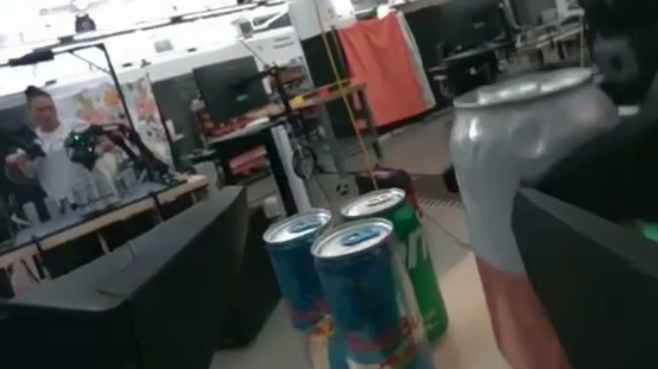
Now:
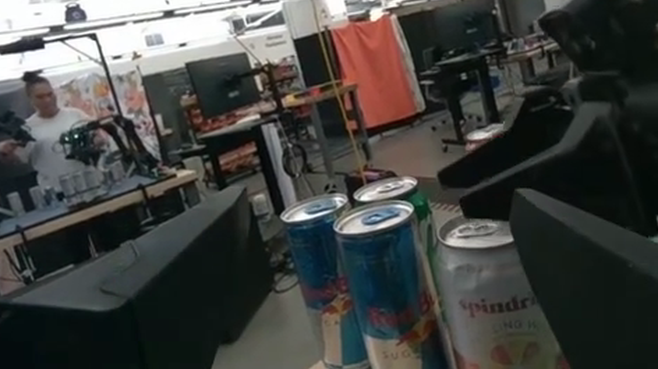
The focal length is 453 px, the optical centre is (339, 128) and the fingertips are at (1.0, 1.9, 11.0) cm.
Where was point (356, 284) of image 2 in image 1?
[336, 308]
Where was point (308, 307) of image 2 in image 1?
[295, 327]
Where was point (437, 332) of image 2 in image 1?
[420, 355]
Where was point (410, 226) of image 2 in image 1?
[389, 247]
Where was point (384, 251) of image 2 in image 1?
[362, 274]
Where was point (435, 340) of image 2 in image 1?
[419, 364]
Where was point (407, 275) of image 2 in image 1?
[386, 299]
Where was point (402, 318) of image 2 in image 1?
[382, 342]
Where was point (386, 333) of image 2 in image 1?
[367, 358]
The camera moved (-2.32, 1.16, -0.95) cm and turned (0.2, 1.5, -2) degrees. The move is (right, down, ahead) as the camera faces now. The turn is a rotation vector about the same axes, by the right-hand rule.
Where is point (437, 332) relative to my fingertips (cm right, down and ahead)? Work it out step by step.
Match in image 1: (420, 355)
Lens distortion: small
Without the rotation = (420, 355) rotated by (-0.2, -1.5, 2) degrees = (400, 359)
Shift in x = 400 - 437 = -37 px
Pixels from centre = 400 - 339 = 61 px
Depth = (focal length * move right - pixels from centre * move ahead) / shift = (453 * (-2.32) - 61 * (-0.95)) / (-37) = (-1050.96 - (-57.95)) / (-37) = -993.01 / (-37) = 26.8 cm
Right of the camera = (x - centre x) * depth / focal length = (437 - 339) * 26.8 / 453 = 5.8 cm
Down from the camera = (y - centre y) * depth / focal length = (332 - 128) * 26.8 / 453 = 12.1 cm
From the fingertips = (right, down, depth) - fingertips = (5.8, 12.1, 26.8) - (1.0, 1.9, 11.0) = (4.8, 10.2, 15.8) cm
Between the fingers? no
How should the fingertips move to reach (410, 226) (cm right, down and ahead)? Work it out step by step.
Match in image 1: (389, 247)
Lens distortion: small
Without the rotation = (389, 247) rotated by (-0.2, -1.5, 2) degrees = (373, 250)
Shift in x = 373 - 410 = -37 px
Pixels from centre = 373 - 339 = 34 px
Depth = (focal length * move right - pixels from centre * move ahead) / shift = (453 * (-2.32) - 34 * (-0.95)) / (-37) = (-1050.96 - (-32.3)) / (-37) = -1018.66 / (-37) = 27.5 cm
Right of the camera = (x - centre x) * depth / focal length = (410 - 339) * 27.5 / 453 = 4.3 cm
Down from the camera = (y - centre y) * depth / focal length = (226 - 128) * 27.5 / 453 = 5.9 cm
From the fingertips = (right, down, depth) - fingertips = (4.3, 5.9, 27.5) - (1.0, 1.9, 11.0) = (3.3, 4.0, 16.5) cm
Between the fingers? no
